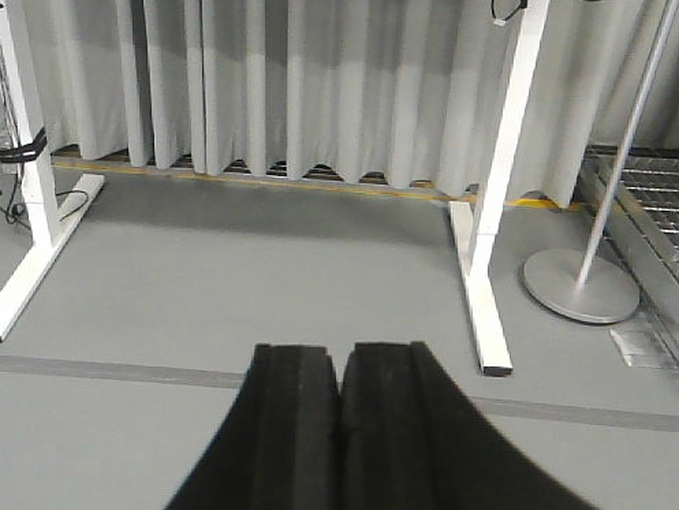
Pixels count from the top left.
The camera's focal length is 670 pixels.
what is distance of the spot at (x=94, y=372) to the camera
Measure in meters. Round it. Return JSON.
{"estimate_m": 1.36}
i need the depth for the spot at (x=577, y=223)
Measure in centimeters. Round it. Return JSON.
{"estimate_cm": 197}
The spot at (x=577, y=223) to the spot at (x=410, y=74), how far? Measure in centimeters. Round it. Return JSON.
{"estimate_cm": 66}
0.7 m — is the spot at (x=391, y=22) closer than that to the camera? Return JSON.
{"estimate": false}
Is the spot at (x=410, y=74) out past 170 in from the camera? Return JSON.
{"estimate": false}
